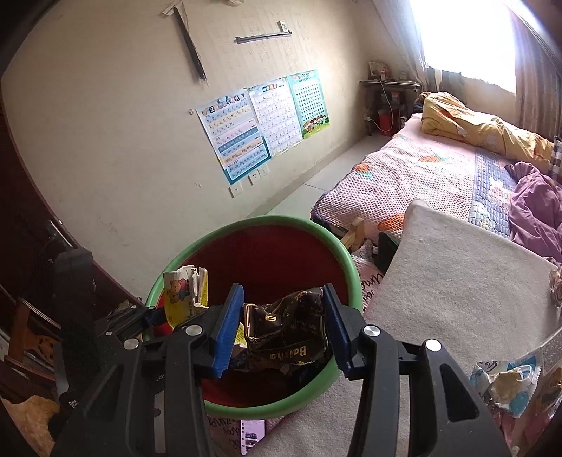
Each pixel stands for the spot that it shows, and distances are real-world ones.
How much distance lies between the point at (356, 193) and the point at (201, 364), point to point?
884 mm.
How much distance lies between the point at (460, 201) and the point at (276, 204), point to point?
1376 mm.
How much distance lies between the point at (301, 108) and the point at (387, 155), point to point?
915 mm.
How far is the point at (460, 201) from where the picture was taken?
693 mm.
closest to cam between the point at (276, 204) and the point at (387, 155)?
The point at (387, 155).
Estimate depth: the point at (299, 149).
1734 mm.
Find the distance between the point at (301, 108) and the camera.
1561 mm.
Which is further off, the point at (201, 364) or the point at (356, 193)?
The point at (356, 193).
